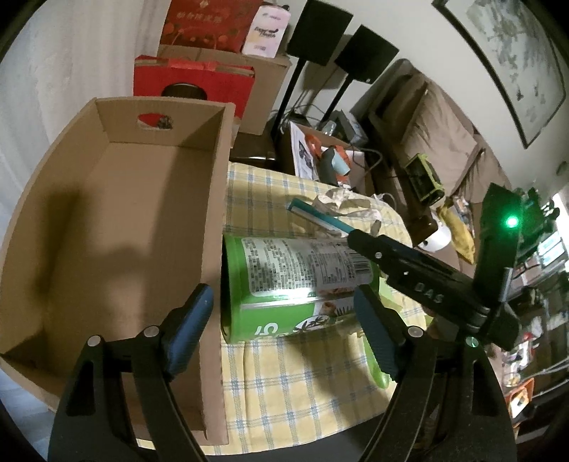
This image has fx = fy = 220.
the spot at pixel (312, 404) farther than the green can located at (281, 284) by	3.3 centimetres.
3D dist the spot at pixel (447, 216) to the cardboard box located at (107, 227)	128.8 centimetres.
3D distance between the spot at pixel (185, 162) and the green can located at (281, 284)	24.4 centimetres.
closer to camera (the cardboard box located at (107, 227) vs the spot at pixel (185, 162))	The cardboard box located at (107, 227).
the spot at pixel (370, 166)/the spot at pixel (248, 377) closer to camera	The spot at pixel (248, 377).
